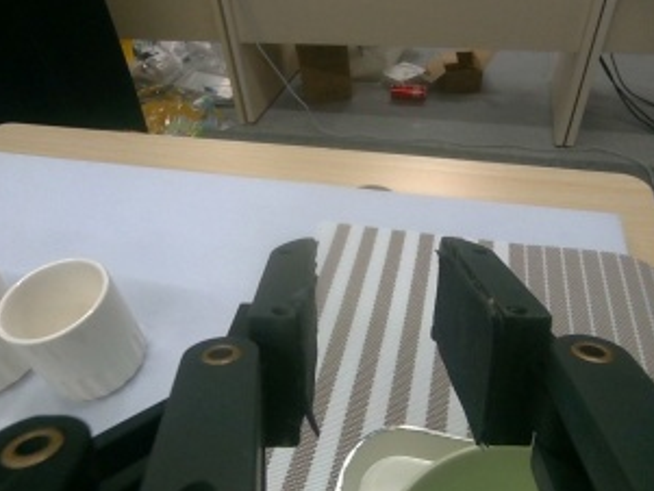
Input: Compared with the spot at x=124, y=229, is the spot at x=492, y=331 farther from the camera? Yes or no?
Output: no
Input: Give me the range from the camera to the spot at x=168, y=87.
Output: 83.8 inches
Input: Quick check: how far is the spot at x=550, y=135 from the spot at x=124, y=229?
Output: 64.6 inches
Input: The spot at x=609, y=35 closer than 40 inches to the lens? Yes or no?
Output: no
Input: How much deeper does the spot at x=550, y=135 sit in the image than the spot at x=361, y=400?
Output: 55.1 inches
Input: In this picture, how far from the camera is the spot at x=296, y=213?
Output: 16.1 inches
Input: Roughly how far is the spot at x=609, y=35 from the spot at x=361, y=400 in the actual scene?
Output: 58.3 inches
